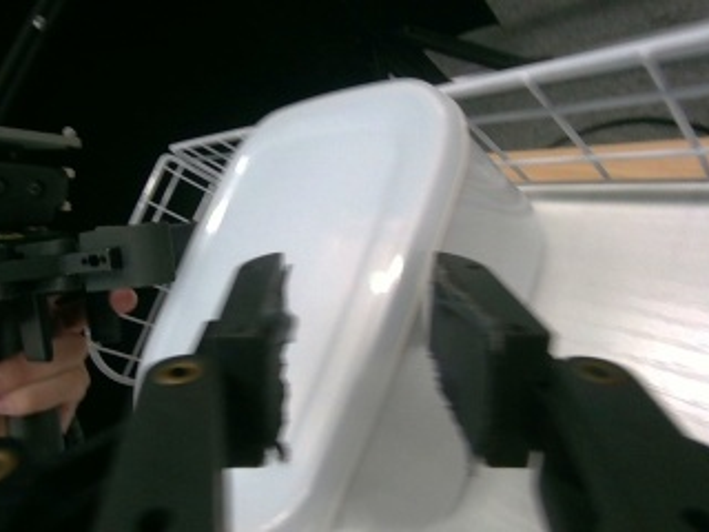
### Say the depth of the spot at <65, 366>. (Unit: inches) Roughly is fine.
About 8 inches

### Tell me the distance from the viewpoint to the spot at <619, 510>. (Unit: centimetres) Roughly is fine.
About 5 centimetres

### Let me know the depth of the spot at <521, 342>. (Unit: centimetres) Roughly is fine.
About 8 centimetres

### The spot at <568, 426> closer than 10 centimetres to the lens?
Yes

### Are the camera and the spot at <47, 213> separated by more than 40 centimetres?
No

